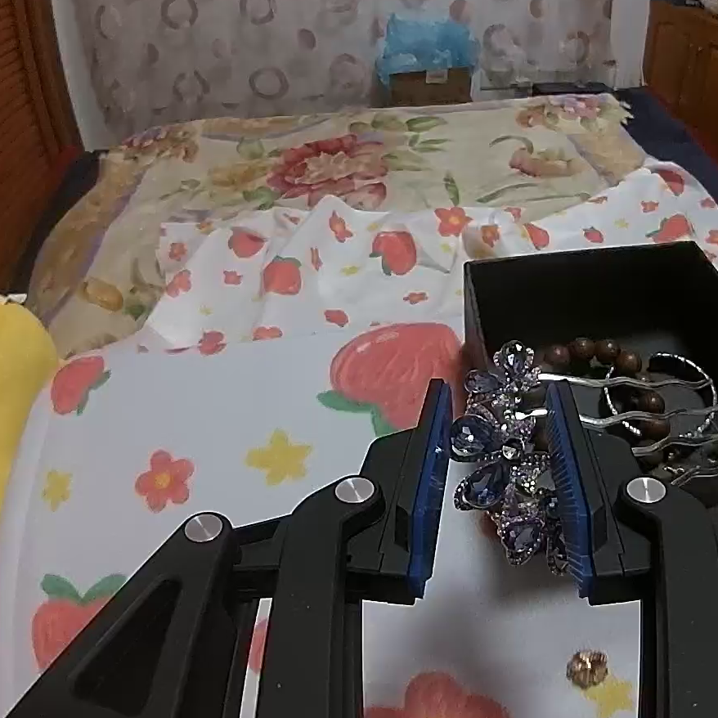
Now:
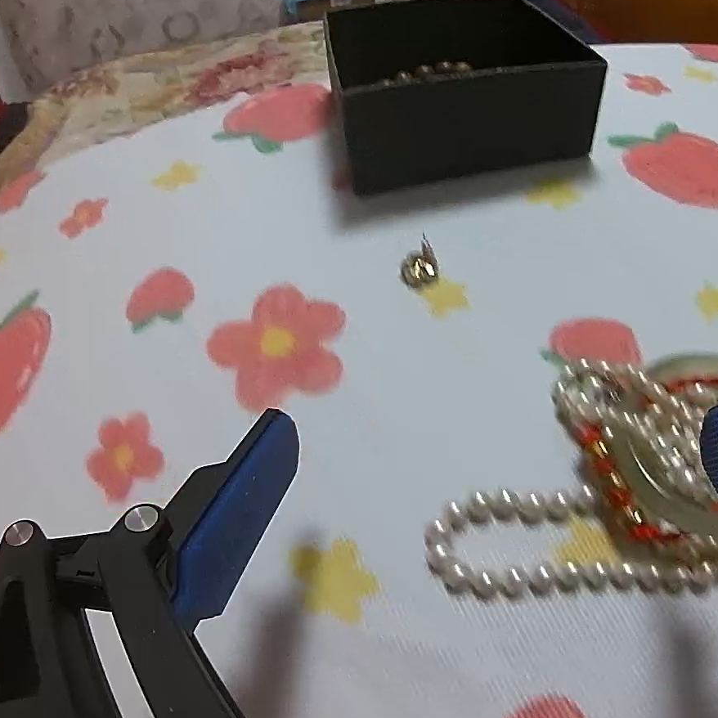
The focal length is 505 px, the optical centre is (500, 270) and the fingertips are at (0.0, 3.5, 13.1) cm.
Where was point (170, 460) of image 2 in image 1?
out of view
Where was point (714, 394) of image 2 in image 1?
out of view
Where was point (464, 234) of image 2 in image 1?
[632, 625]
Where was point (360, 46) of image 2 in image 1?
[507, 300]
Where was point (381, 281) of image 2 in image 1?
[544, 675]
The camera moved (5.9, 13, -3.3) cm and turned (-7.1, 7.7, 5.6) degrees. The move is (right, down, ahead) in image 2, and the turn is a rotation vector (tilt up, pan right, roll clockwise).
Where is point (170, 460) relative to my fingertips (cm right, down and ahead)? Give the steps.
Match in image 1: out of view, so can't triangulate
Depth by eye ≈ 13.6 cm
Right of the camera ≈ -11.3 cm
Down from the camera ≈ 6.5 cm
Offset = (right, down, depth) - fingertips = (-11.3, 6.5, 13.6) - (0.0, 3.5, 13.1) = (-11.3, 3.0, 0.5) cm
Is that point where the fingertips would close? no
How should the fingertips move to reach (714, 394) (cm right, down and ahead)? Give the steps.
Match in image 1: out of view, so can't triangulate
Depth by eye ≈ 15.3 cm
Right of the camera ≈ 7.1 cm
Down from the camera ≈ 4.1 cm
Offset = (right, down, depth) - fingertips = (7.1, 4.1, 15.3) - (0.0, 3.5, 13.1) = (7.1, 0.6, 2.2) cm
Is that point where the fingertips would close? no
